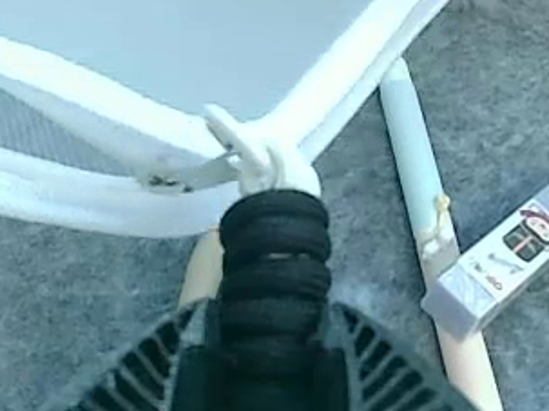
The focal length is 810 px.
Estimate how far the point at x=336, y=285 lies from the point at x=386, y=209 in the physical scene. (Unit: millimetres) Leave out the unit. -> 31
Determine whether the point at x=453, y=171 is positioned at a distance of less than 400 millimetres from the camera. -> yes
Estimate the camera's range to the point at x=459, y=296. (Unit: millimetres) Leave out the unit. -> 208
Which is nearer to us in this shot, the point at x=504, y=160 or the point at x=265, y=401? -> point at x=265, y=401
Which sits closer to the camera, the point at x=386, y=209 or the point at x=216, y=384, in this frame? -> point at x=216, y=384
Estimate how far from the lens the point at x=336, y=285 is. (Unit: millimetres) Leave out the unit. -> 244
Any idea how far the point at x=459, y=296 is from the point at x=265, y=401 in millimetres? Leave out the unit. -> 98
